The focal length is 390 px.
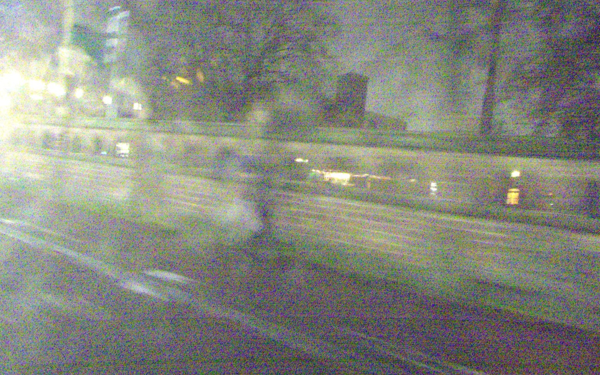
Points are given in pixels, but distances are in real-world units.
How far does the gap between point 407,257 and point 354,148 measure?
1.87 m

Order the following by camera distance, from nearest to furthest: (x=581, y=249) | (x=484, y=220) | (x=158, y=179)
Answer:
(x=581, y=249) → (x=484, y=220) → (x=158, y=179)

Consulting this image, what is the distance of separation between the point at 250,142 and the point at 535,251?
193 inches

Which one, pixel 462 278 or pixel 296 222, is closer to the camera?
pixel 462 278

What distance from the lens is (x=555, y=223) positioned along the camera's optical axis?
5029mm

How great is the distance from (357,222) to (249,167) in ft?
6.35

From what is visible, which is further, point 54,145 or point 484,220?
point 54,145

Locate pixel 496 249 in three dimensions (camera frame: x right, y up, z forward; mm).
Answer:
(2644, -805, 5316)

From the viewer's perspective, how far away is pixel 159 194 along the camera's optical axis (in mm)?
8795

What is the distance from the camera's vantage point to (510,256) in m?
5.22

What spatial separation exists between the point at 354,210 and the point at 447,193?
4.86ft

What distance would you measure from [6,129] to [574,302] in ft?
50.6

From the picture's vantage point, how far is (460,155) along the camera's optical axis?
556cm

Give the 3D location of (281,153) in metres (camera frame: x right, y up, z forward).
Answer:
(-0.35, 0.60, 7.20)

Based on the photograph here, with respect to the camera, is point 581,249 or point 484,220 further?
point 484,220

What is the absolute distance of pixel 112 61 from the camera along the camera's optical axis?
10.6 m

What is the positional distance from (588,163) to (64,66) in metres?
13.9

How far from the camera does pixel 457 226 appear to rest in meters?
5.54

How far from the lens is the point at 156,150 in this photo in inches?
355

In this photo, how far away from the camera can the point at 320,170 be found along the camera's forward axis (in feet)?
22.3

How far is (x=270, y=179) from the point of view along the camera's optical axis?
6437mm

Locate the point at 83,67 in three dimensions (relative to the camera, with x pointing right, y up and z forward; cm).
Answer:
(-562, 300, 1008)

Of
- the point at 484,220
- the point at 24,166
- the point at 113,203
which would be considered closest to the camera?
the point at 484,220
